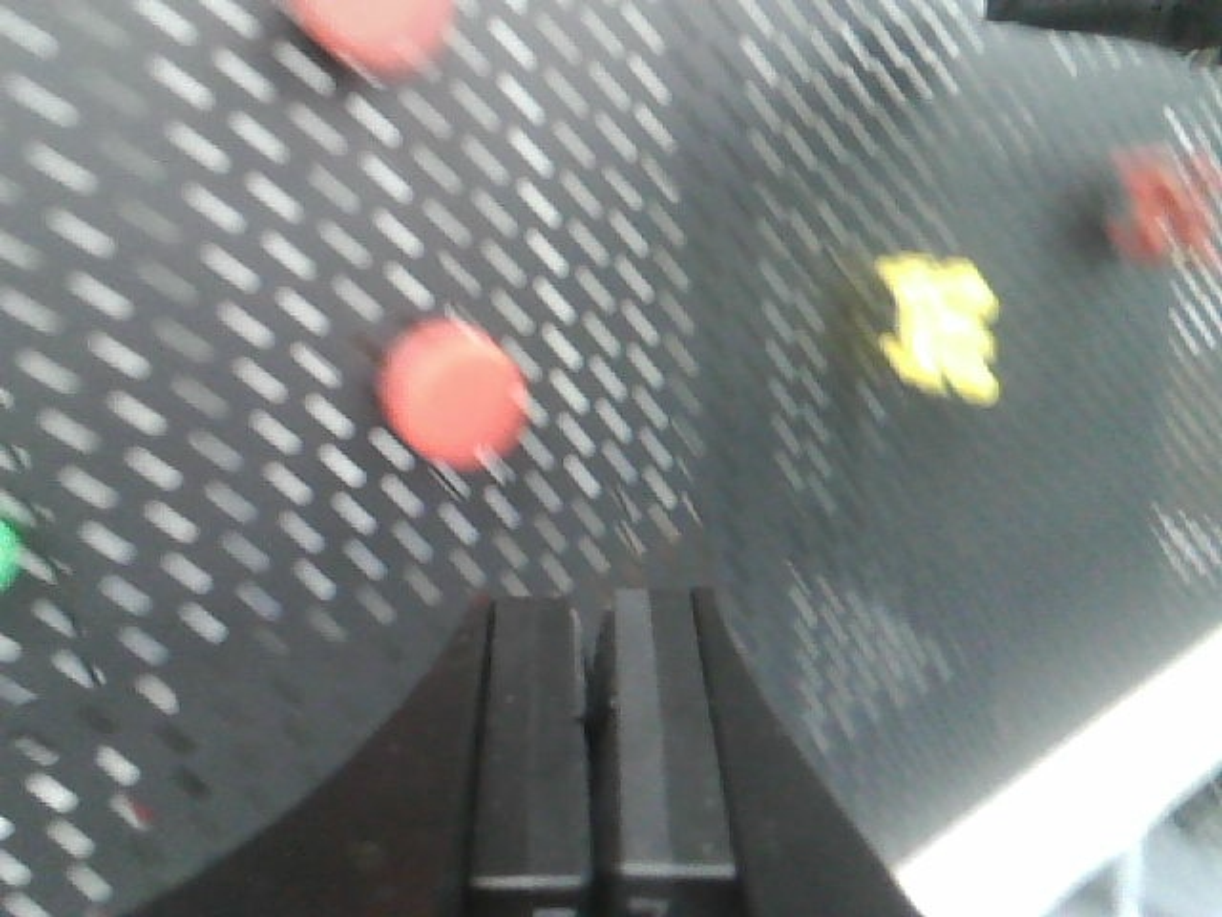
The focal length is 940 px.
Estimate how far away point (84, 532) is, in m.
0.247
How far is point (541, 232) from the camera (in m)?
0.300
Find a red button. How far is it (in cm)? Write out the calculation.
Location: (451, 390)
Edges: (406, 443), (501, 348)
Size in the image = √((501 - 406)² + (443 - 348)²) = 134 px
Actual size ≈ 3.9 cm
Distance from the camera = focal length · actual size / size in the image = 940 · 3.9 / 134 = 27.4 cm
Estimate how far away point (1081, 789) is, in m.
0.527
